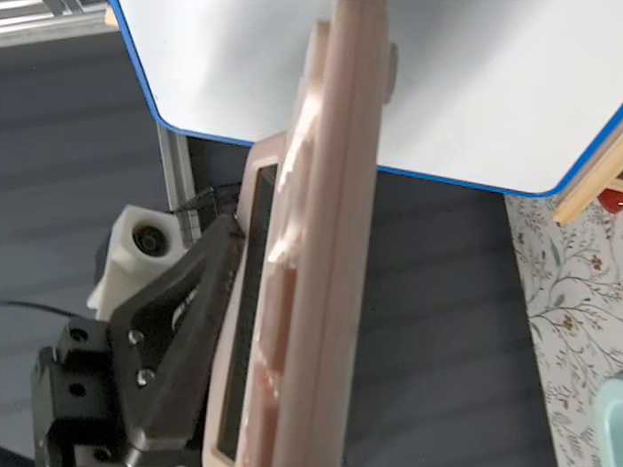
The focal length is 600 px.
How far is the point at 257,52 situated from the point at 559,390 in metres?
0.488

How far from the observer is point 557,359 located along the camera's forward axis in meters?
0.631

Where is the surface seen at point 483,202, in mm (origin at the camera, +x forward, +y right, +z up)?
(705, 206, 36)

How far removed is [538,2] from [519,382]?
0.525 m

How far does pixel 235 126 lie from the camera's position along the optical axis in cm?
42.1

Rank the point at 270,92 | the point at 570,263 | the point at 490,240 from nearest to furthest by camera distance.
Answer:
the point at 270,92, the point at 570,263, the point at 490,240

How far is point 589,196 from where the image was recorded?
38.1 cm

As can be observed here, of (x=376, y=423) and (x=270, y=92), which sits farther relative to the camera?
(x=376, y=423)

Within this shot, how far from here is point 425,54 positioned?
12.33 inches

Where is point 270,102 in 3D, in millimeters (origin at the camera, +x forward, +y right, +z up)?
(385, -26, 81)

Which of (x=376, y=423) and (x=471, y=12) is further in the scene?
(x=376, y=423)

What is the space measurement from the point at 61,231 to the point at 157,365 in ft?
1.576

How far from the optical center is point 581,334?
22.63 inches

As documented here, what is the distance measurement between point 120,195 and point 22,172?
0.352ft

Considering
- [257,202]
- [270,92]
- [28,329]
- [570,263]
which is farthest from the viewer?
[28,329]

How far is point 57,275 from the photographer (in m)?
0.657

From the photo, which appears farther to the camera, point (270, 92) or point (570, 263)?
point (570, 263)

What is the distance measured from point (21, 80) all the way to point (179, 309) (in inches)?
20.92

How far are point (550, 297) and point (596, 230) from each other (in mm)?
119

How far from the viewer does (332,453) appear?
0.095 m

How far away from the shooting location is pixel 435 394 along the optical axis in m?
0.690

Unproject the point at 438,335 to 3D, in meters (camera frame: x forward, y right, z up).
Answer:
(0.693, 0.148, -0.109)

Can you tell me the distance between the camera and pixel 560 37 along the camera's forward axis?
28.1cm
